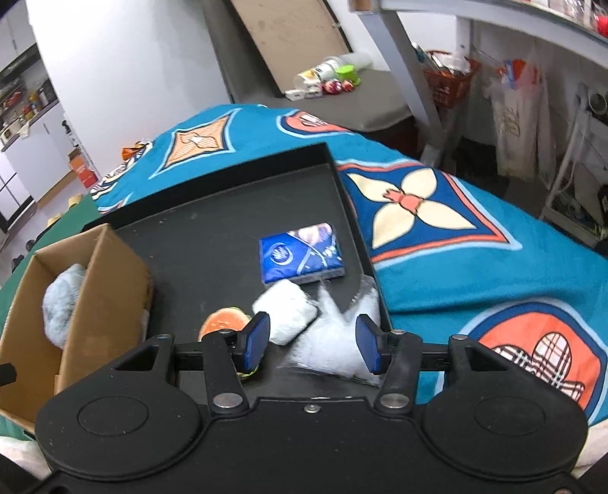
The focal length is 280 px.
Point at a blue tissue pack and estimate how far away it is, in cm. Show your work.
Pixel: (304, 254)
Edge pixels: (260, 263), (337, 248)
Apparent size = √((337 - 260)² + (263 - 248)²) = 78 px
Real size ≈ 6.9 cm
Depth = focal length × real size / apparent size = 280 × 6.9 / 78 = 24.8 cm
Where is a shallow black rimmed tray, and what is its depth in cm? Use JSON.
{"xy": [197, 234], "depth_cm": 31.7}
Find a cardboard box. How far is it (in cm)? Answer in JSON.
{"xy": [108, 323], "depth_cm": 18.2}
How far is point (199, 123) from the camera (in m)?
0.563
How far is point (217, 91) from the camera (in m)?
1.440
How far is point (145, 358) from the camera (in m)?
0.076
